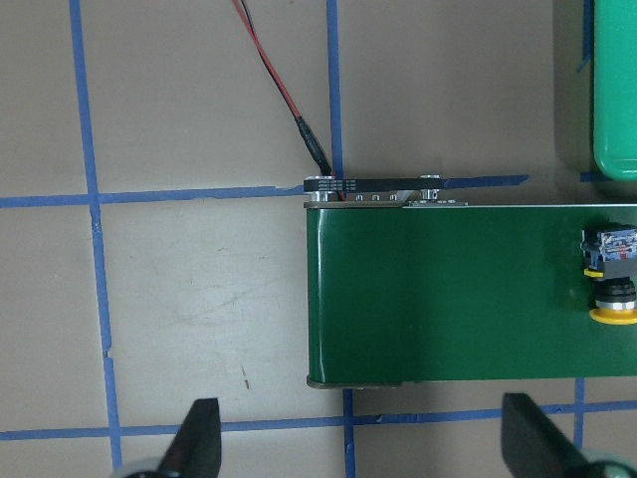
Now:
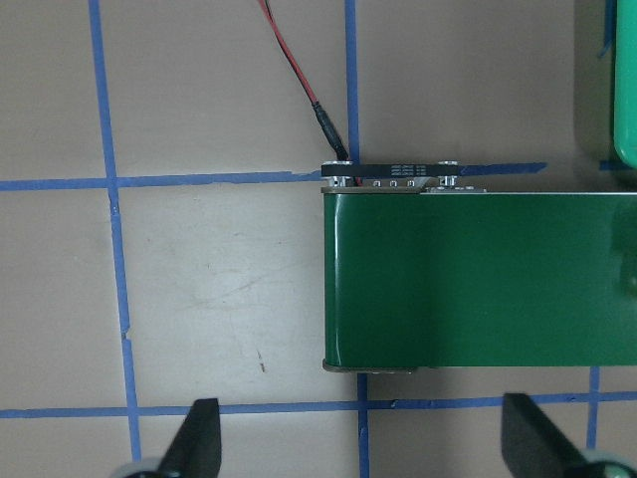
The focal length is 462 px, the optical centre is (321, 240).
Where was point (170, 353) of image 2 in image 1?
[153, 370]
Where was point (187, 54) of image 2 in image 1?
[169, 70]
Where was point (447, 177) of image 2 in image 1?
[429, 191]
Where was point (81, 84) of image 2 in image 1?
[61, 100]
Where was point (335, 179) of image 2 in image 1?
[318, 194]
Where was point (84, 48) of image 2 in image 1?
[65, 64]
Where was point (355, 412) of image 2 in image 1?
[341, 428]
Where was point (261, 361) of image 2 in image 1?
[245, 378]
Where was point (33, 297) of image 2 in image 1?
[12, 315]
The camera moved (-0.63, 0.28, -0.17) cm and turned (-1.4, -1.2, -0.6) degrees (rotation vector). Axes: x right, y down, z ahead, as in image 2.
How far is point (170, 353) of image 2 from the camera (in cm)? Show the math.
Match in image 1: (153, 370)
Lens distortion: small
Without the rotation = (153, 370) rotated by (1.4, 1.2, 0.6) degrees = (164, 355)
Shift in x = 164 − 170 = -6 px, too small to triangulate
Estimated depth ≈ 47.0 cm
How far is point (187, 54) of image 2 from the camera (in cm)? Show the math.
Match in image 1: (169, 70)
Lens distortion: small
Without the rotation = (169, 70) rotated by (1.4, 1.2, 0.6) degrees = (180, 57)
Shift in x = 180 − 187 = -7 px, too small to triangulate
Estimated depth ≈ 43.2 cm
